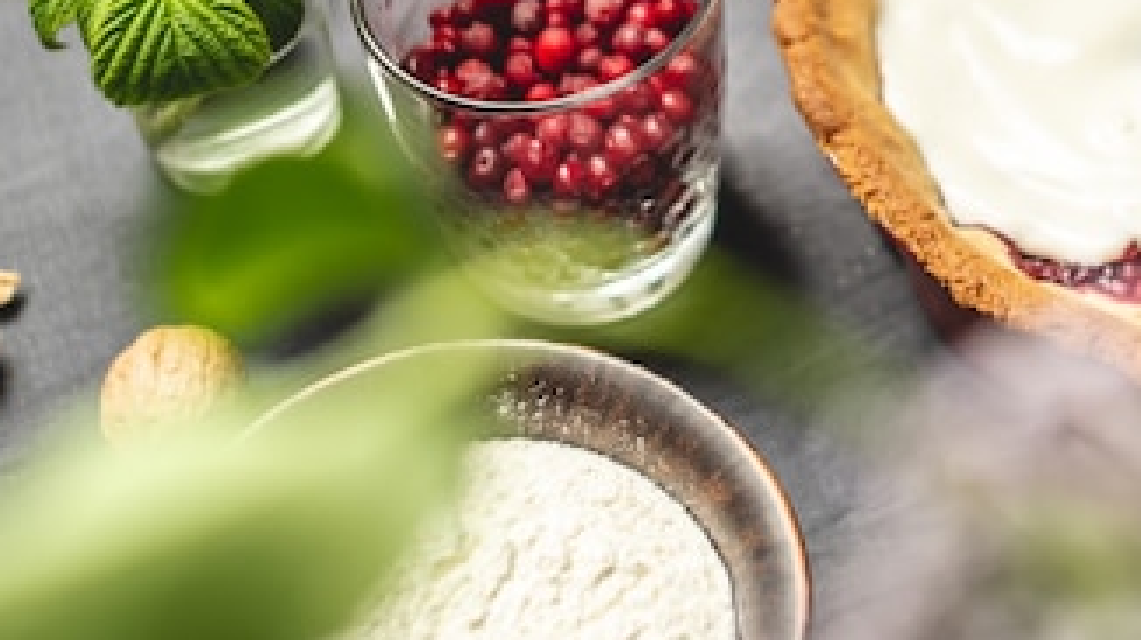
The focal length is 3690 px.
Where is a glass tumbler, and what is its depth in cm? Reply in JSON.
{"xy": [554, 68], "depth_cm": 83.1}
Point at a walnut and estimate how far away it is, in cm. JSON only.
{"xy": [166, 379], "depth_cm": 81.7}
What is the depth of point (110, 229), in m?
0.866
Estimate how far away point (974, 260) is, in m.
0.802
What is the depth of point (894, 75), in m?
0.858
